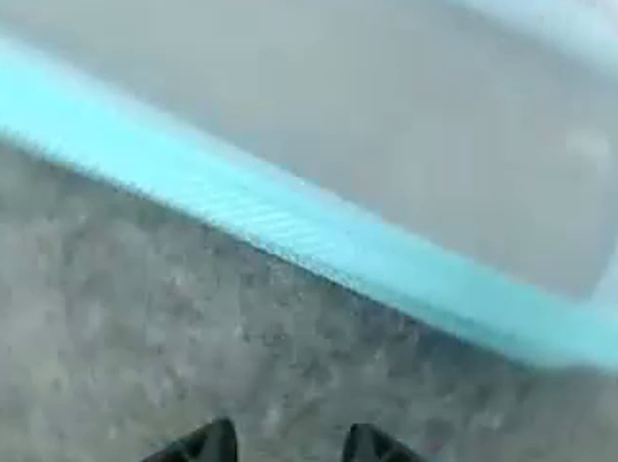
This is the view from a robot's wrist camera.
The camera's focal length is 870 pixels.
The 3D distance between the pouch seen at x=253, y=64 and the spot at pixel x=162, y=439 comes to 0.072 metres.
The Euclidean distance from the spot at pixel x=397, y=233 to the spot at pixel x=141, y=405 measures 0.056 metres.
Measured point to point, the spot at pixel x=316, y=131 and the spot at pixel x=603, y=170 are 0.066 metres apart.
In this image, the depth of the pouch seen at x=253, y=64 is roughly 0.167 metres.
